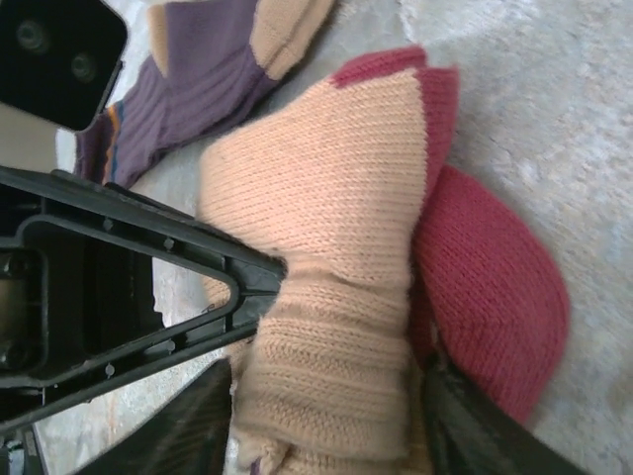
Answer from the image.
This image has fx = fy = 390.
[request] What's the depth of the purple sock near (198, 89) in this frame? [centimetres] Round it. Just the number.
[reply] 22
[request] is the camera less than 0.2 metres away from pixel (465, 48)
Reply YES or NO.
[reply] YES.
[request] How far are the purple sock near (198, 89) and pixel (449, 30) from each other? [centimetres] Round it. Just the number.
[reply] 15
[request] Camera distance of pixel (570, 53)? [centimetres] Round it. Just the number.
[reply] 9
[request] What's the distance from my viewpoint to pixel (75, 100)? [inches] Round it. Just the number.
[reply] 5
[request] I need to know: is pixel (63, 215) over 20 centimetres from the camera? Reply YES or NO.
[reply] NO.
